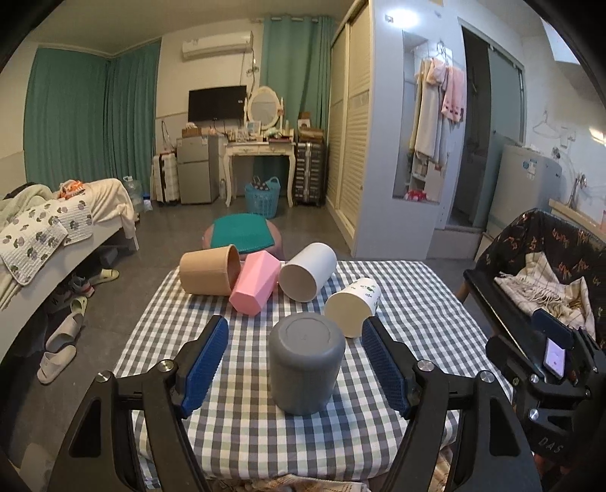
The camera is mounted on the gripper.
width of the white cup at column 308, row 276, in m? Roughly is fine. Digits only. 0.07
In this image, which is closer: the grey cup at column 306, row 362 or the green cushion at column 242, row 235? grey cup
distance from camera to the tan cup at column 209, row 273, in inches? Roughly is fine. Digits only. 13
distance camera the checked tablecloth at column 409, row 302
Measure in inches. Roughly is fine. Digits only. 15
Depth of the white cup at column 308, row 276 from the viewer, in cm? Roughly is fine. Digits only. 35
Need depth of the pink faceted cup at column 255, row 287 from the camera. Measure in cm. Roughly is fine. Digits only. 33
